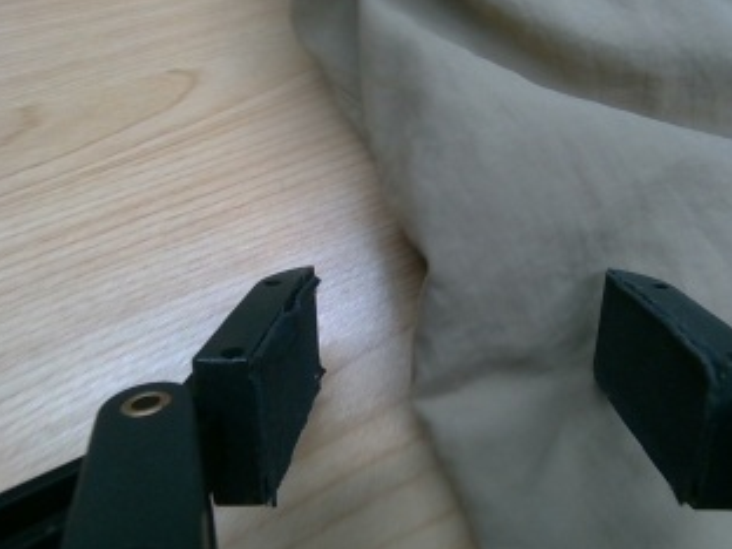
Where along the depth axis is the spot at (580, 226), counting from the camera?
about 10.5 cm
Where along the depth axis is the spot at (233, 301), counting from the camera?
about 12.1 cm
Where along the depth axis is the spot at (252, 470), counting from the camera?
about 6.9 cm
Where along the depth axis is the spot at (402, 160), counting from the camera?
about 11.2 cm
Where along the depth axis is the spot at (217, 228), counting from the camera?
about 12.9 cm
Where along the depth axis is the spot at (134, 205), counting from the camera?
about 13.2 cm
